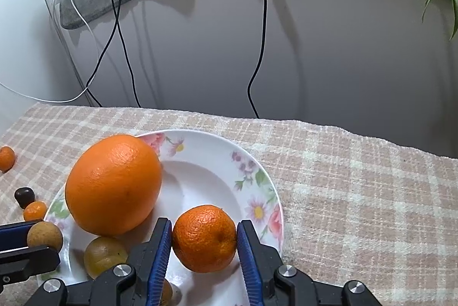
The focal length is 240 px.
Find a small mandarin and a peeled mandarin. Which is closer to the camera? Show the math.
Small mandarin: at (204, 239), depth ≈ 11.2 cm
Peeled mandarin: at (35, 211), depth ≈ 19.1 cm
Comparison: 11.2 < 19.1
Closer to the camera: small mandarin
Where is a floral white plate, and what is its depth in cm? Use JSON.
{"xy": [207, 162], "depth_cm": 18.5}
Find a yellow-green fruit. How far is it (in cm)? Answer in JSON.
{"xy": [104, 256], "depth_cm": 13.3}
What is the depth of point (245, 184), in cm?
16.1
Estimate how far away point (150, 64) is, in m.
0.436
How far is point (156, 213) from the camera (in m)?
0.181
